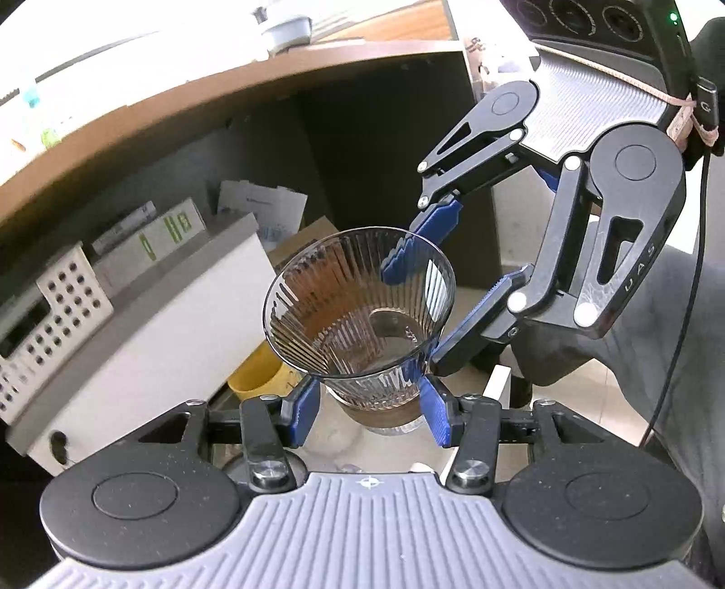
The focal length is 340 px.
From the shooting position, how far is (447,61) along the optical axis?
642mm

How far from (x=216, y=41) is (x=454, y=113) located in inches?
29.01

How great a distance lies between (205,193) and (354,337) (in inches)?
26.20

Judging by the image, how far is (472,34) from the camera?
659 millimetres

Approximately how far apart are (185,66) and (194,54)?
0.169 ft

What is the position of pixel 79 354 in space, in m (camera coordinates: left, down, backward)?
(0.291, 0.055, -0.247)

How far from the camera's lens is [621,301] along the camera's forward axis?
88 millimetres

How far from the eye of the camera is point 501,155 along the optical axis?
136 mm

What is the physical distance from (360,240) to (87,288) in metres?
0.29

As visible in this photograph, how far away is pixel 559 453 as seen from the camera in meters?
0.06

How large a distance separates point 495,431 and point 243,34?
1.21 metres

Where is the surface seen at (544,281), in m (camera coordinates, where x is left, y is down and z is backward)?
(-0.060, -0.007, -0.108)

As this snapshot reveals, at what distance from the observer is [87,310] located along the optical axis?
25.7 centimetres

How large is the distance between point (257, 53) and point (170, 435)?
1188mm

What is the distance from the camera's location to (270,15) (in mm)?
802

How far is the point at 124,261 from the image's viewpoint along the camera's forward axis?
33.0 centimetres

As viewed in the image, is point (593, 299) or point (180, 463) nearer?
point (180, 463)

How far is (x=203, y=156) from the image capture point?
0.64m

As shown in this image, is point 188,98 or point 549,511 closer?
point 549,511

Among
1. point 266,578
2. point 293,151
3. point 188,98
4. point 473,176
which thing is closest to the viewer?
point 266,578

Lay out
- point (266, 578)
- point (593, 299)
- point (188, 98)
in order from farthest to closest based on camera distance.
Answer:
point (188, 98), point (593, 299), point (266, 578)

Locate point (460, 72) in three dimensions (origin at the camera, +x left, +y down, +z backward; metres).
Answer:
(-0.210, -0.529, -0.649)

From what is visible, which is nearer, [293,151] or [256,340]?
[256,340]
